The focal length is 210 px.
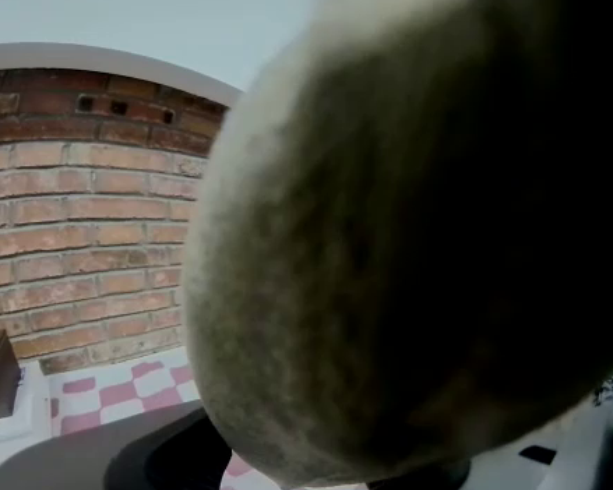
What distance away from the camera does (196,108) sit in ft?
1.592

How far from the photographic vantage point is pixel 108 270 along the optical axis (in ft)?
1.200

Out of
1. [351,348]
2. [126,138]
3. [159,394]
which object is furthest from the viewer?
[126,138]

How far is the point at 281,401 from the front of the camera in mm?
52

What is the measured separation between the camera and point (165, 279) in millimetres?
478

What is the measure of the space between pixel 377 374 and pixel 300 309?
0.087 ft

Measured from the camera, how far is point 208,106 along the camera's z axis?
1.674 ft

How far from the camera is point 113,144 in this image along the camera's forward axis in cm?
35.3

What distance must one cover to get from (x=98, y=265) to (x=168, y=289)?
0.186m

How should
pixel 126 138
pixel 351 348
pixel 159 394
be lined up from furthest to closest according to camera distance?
pixel 126 138 → pixel 159 394 → pixel 351 348

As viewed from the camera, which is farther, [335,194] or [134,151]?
[134,151]

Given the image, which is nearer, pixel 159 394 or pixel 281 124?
pixel 281 124

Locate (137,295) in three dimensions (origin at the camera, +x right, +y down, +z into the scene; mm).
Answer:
(-419, 107, 421)

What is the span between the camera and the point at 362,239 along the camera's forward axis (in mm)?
50

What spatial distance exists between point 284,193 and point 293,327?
0.034 metres

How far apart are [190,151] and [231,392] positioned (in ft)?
1.952

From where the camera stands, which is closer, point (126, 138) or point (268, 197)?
point (268, 197)

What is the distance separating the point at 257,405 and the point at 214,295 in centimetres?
4.0

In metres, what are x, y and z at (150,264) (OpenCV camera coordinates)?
(-0.386, 0.033, 0.446)

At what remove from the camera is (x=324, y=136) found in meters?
0.052

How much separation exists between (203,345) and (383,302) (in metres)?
0.059

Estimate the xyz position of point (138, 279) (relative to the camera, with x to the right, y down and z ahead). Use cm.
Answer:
(-41.0, 6.8, 42.4)

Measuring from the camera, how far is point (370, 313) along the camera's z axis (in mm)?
48
